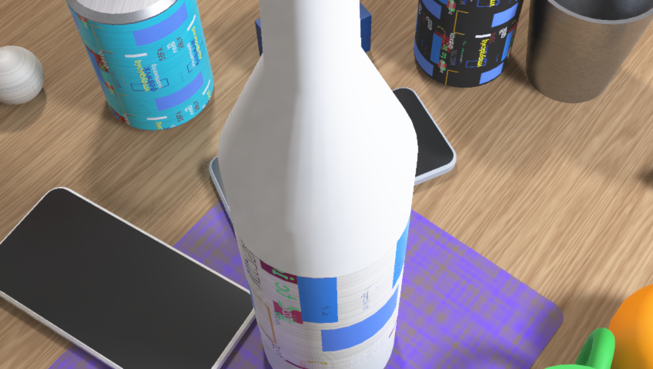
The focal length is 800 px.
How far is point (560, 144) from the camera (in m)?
0.530
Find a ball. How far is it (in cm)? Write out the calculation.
Position in the image: (19, 75)
Endpoints: (22, 48), (22, 103)
Size in the image = 103 - 48 = 55 px
True size ≈ 3.7 cm
Distance from the camera = focal length × true size / size in the image = 800 × 3.7 / 55 = 53.8 cm
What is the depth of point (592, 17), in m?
0.553
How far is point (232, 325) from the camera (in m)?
0.458
